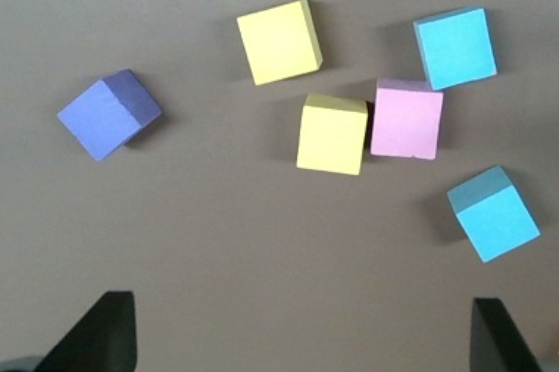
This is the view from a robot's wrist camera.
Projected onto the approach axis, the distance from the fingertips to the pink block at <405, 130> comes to 36.4 cm.
